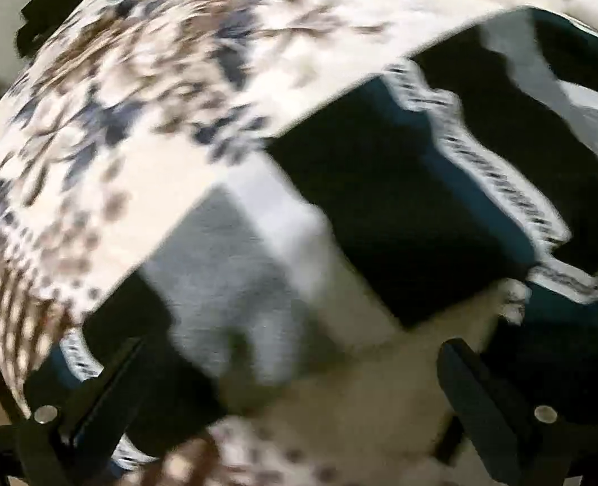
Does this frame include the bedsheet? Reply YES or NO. YES
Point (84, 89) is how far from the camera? Around 0.289 meters
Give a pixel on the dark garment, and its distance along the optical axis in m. (392, 174), 0.187 meters
